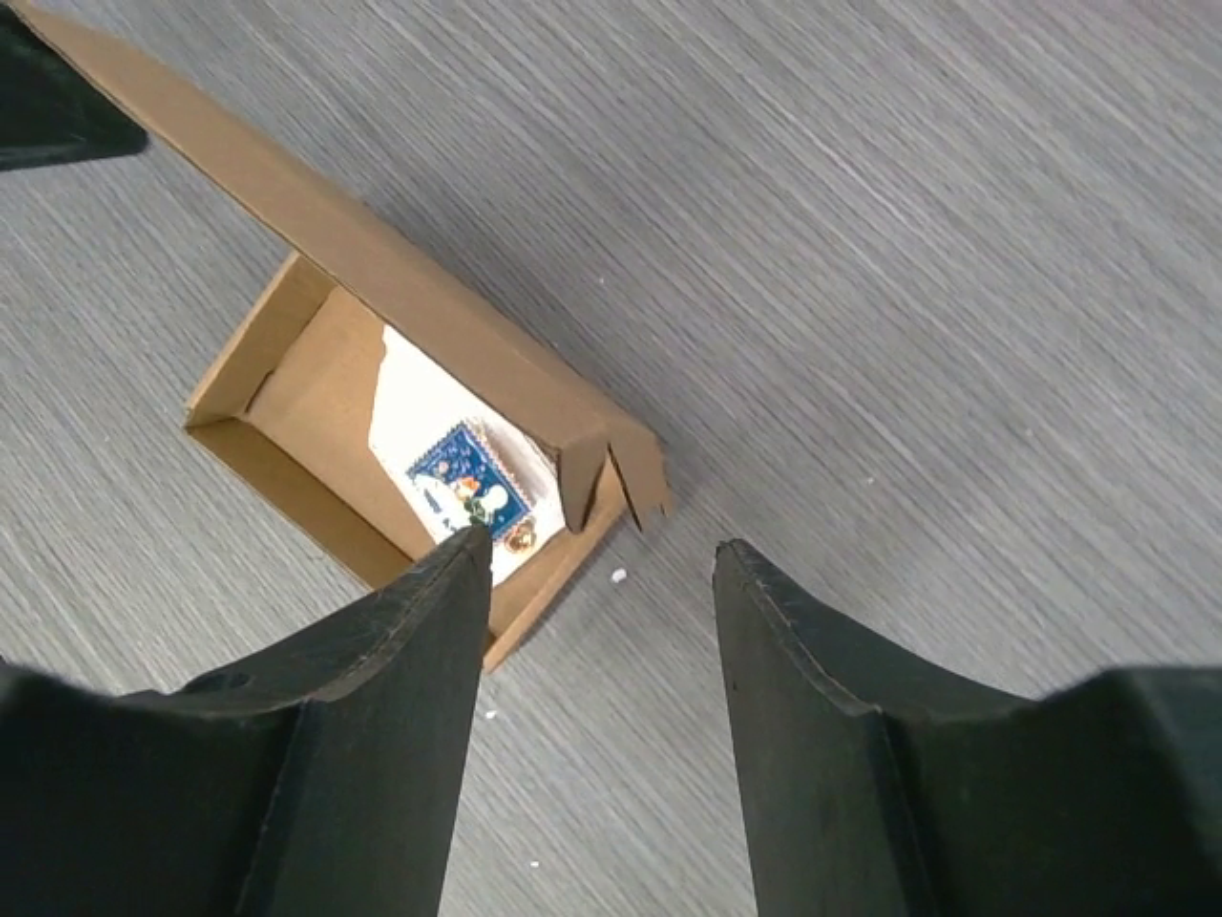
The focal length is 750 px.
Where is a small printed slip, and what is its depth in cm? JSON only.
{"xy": [461, 478], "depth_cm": 24.3}
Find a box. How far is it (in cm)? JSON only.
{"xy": [281, 405], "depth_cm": 25.8}
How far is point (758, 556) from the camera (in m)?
0.13
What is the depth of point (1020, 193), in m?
0.23
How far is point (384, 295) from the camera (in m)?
0.14
